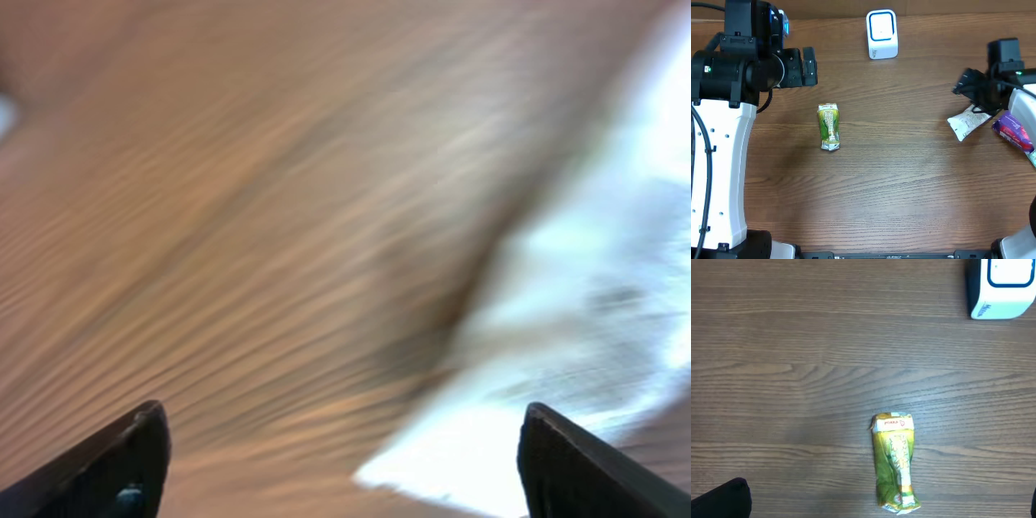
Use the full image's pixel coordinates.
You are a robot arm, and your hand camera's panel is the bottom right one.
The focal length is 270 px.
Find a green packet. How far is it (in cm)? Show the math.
Pixel: (895, 462)
Edge pixels: (890, 412), (900, 514)
Size in pixels = √((900 − 890)² + (514 − 412)²) = 102 px
Physical size ≈ 13.9 cm
Distance from the camera = focal length × physical size / size in pixels = 270 × 13.9 / 102 = 36.8 cm
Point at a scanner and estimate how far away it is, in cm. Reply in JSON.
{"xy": [1003, 280], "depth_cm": 39.0}
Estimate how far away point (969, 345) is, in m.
0.443
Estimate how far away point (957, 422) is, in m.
0.423
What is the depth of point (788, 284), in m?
0.435
